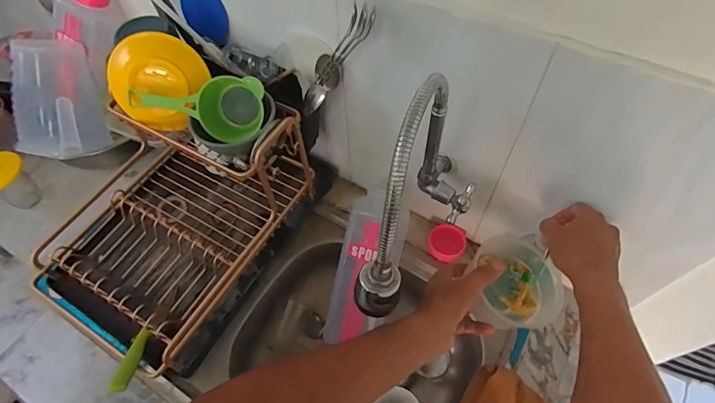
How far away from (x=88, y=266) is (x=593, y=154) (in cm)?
72.0

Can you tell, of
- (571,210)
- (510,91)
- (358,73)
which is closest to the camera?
(510,91)

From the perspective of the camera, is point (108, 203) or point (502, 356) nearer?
point (502, 356)

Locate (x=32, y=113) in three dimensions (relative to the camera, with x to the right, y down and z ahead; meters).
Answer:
(-0.569, -0.154, 0.718)

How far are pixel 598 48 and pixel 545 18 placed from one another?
5.7cm

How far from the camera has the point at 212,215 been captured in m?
0.743

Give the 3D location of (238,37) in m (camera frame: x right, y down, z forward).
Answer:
(-0.180, -0.247, 0.620)

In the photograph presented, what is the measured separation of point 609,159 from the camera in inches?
18.80

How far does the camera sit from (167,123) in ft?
1.968

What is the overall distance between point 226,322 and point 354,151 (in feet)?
1.145

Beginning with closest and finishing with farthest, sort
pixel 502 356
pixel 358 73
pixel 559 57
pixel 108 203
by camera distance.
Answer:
pixel 559 57 → pixel 358 73 → pixel 502 356 → pixel 108 203

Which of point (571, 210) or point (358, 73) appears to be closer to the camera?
point (571, 210)

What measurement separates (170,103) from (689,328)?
0.819 meters

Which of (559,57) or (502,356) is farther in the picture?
(502,356)

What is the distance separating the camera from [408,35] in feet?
1.554

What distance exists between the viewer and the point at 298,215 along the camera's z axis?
73.2 cm

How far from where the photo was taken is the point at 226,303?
0.646 metres

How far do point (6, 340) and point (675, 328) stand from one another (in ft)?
3.383

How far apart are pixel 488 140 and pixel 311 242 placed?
1.242 ft

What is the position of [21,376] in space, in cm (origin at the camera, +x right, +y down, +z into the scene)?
(-49.9, 26.0, 61.0)

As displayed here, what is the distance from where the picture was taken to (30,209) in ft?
2.523

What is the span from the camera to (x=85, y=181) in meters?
0.845

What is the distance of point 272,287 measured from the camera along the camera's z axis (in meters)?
0.703
